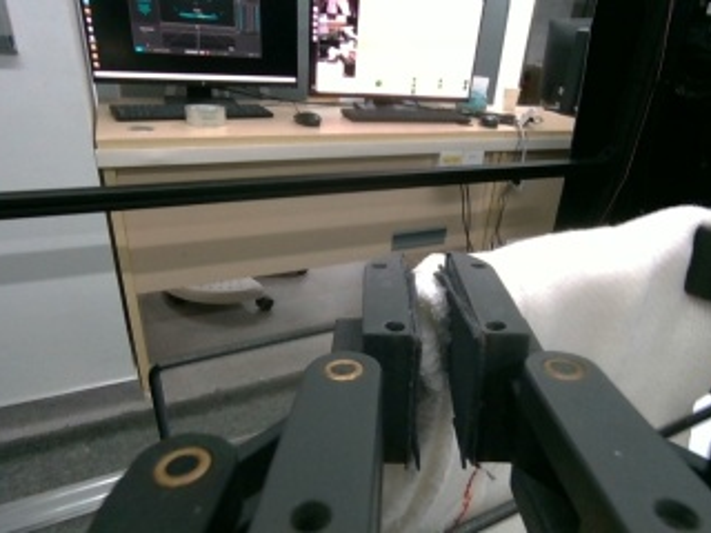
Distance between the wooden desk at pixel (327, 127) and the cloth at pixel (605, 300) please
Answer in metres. 1.35 metres
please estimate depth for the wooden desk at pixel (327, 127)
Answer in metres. 1.41 metres
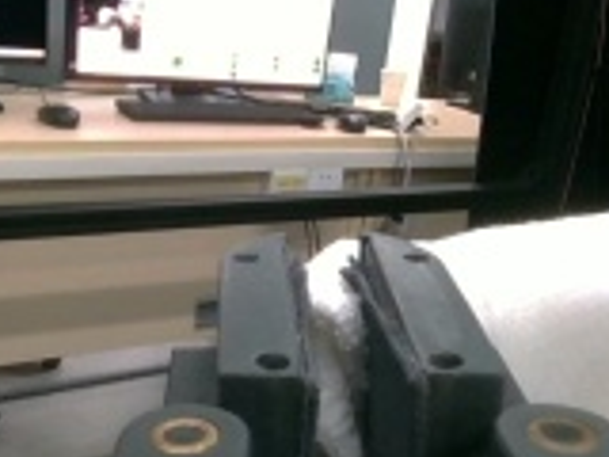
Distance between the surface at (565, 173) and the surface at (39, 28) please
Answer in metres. 1.08 metres
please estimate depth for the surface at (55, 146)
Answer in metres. 1.36 metres
